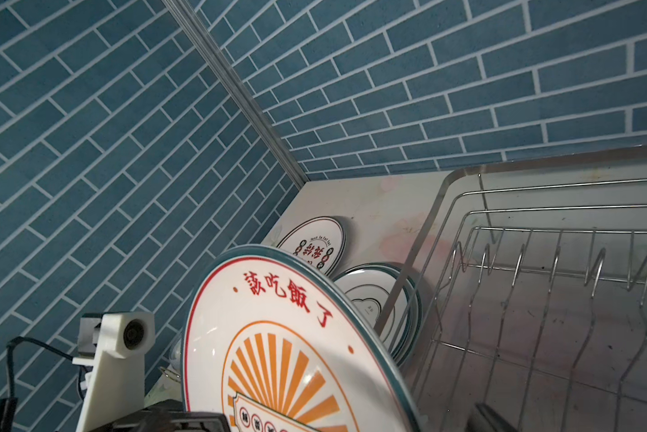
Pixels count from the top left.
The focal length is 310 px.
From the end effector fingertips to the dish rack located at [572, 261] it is 41 cm.
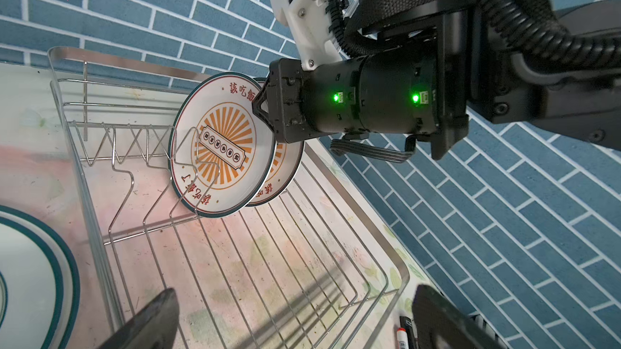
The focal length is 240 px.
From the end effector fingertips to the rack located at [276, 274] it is 28 cm.
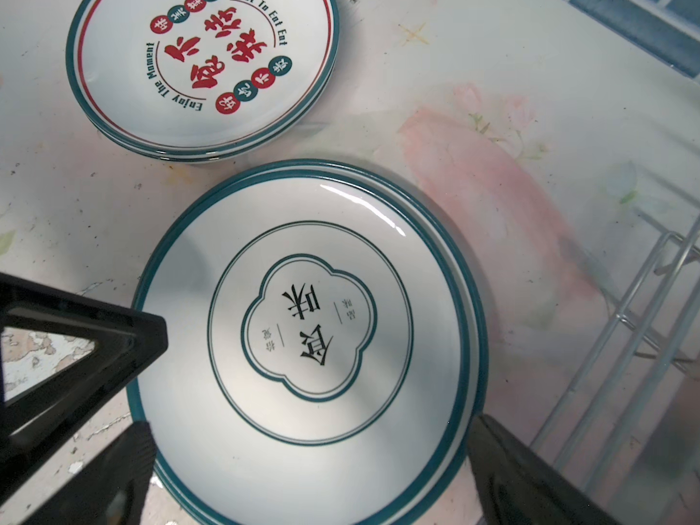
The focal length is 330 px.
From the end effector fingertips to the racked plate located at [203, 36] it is 28 cm.
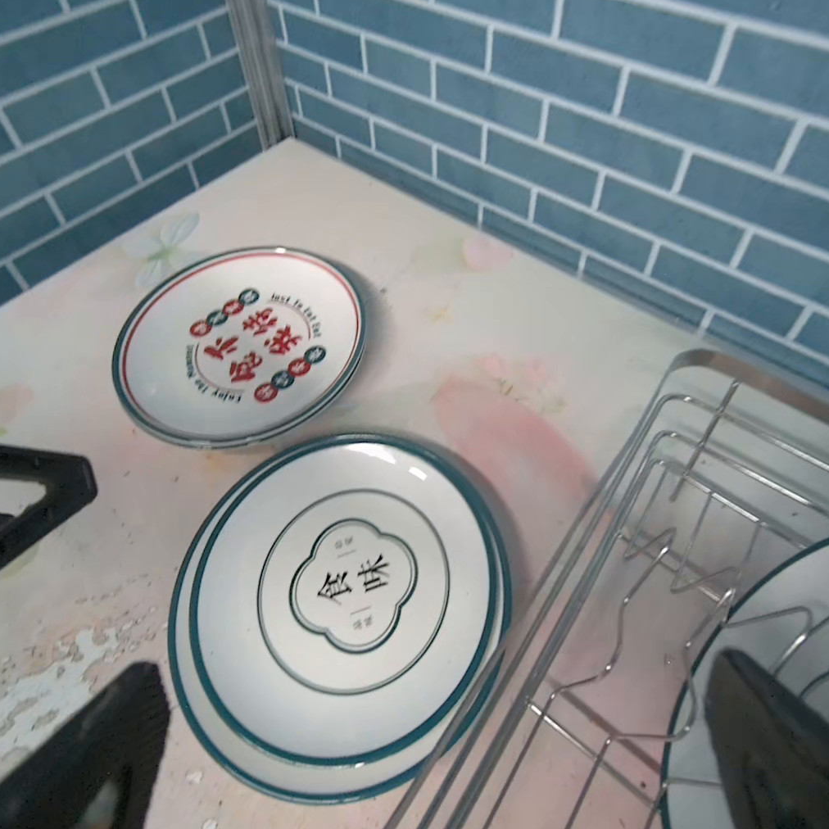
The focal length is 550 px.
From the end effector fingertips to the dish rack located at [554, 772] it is 26 cm.
